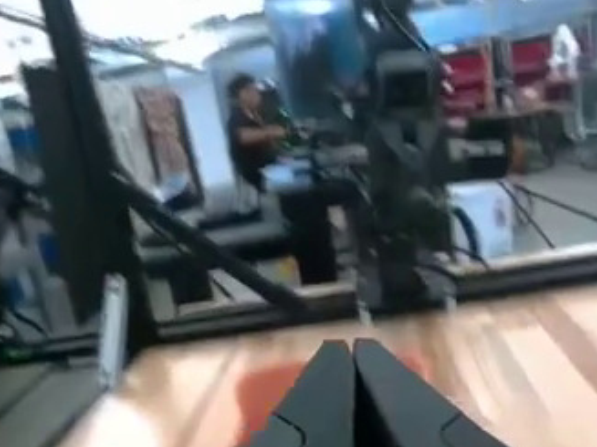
Prompt: Depth estimate for the point at (395,296), please. Use cm. Just the number.
Response: 75.7

Prompt: Tell me the distance from the viewpoint to the point at (236,385). Use cm. Just the number.
Response: 62.4

Prompt: Report the depth value at the point at (404,185). Use cm. Just the number.
Response: 54.5

